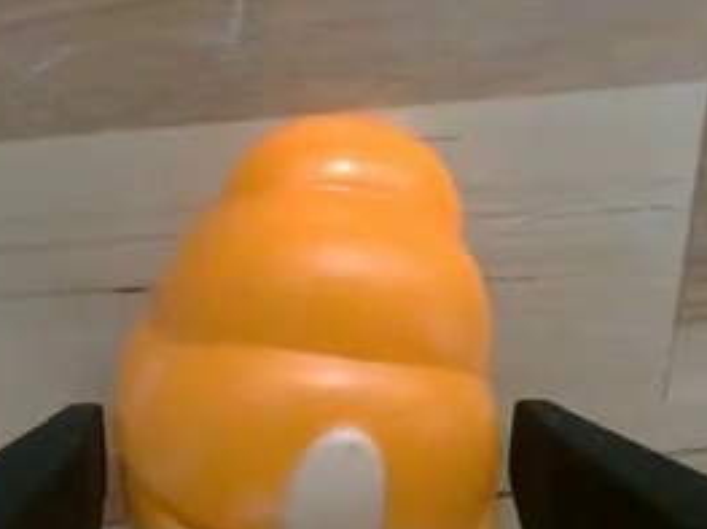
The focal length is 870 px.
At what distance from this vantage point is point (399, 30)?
10.0cm

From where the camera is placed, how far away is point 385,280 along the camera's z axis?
8.6 centimetres

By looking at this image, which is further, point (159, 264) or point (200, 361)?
point (159, 264)

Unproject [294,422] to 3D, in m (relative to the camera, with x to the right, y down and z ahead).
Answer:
(-0.006, 0.015, 0.083)

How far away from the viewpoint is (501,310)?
0.116 metres

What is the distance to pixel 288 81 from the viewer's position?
10.0cm

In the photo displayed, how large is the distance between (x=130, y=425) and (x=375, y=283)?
1.19 inches

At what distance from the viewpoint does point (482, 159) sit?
4.23 inches

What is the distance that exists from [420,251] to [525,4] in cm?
3.2

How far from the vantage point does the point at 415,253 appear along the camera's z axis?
0.291 ft

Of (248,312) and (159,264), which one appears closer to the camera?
(248,312)

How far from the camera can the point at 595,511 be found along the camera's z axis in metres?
0.088

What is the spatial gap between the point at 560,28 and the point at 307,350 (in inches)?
1.86

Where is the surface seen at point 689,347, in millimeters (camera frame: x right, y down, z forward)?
(44, 11, 123)

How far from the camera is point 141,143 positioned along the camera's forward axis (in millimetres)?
100

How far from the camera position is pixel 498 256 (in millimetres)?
113

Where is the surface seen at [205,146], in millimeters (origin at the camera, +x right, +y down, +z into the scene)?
(-18, -14, 102)

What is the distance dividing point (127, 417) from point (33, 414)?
2.9 cm

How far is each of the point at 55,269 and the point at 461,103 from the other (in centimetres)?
5.3

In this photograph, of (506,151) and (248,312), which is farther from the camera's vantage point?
(506,151)
